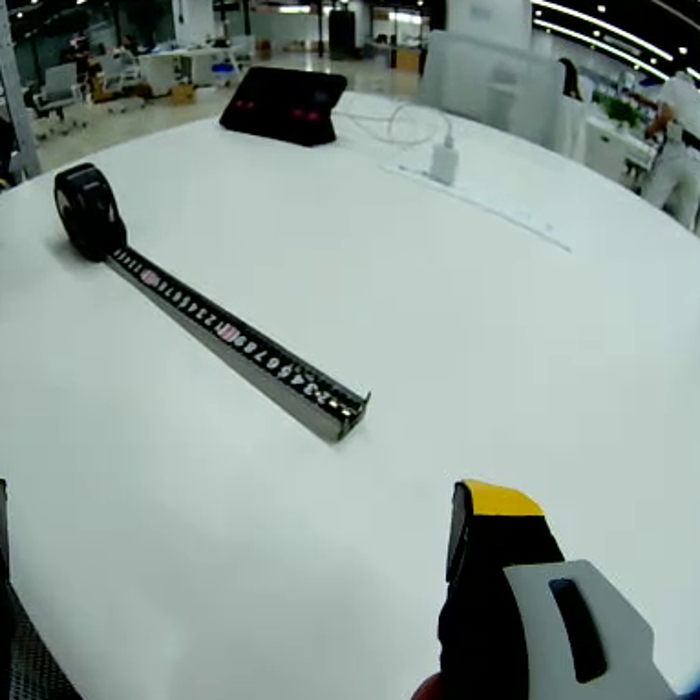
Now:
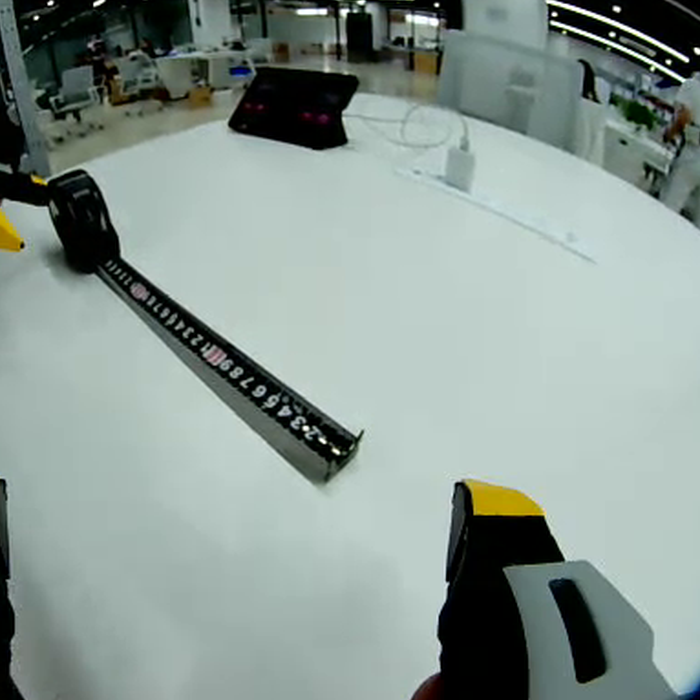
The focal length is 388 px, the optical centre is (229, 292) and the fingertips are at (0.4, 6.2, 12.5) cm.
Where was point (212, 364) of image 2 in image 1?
[227, 341]
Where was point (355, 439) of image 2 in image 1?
[363, 401]
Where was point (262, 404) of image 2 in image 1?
[276, 374]
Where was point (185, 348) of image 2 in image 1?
[199, 327]
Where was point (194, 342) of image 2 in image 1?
[208, 322]
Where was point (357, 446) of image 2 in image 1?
[365, 408]
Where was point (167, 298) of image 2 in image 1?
[178, 283]
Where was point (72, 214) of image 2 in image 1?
[82, 205]
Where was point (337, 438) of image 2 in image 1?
[347, 401]
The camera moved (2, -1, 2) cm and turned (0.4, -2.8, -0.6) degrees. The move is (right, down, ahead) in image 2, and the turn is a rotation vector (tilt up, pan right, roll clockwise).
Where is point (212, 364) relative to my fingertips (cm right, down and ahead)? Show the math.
In image 1: (227, 341)
Lens distortion: small
With the camera's turn undone = (227, 341) rotated by (-0.4, 2.8, 0.6) degrees = (245, 344)
Shift in x = 245 − 212 = 33 px
Pixels from centre = 245 − 229 = 16 px
Depth = (focal length × move right − pixels from centre × move ahead) ÷ shift = (388 × 2 − 16 × 2) ÷ 33 = (776 − 32) ÷ 33 = 744 ÷ 33 = 22.5 cm
Right of the camera = (x − centre x) × depth ÷ focal length = (212 − 229) × 22.5 ÷ 388 = -1.0 cm
Down from the camera = (y − centre y) × depth ÷ focal length = (364 − 292) × 22.5 ÷ 388 = 4.2 cm
Offset = (right, down, depth) − fingertips = (-1.0, 4.2, 22.5) − (0.4, 6.2, 12.5) = (-1.4, -2.0, 10.0) cm
Between the fingers? no
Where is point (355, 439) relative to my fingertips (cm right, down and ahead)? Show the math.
In image 1: (363, 401)
Lens distortion: too large to triangulate
Depth by eye ≈ 17.2 cm
Right of the camera ≈ 6.1 cm
Down from the camera ≈ 7.1 cm
Offset = (right, down, depth) − fingertips = (6.1, 7.1, 17.2) − (0.4, 6.2, 12.5) = (5.7, 0.9, 4.7) cm
Between the fingers? no
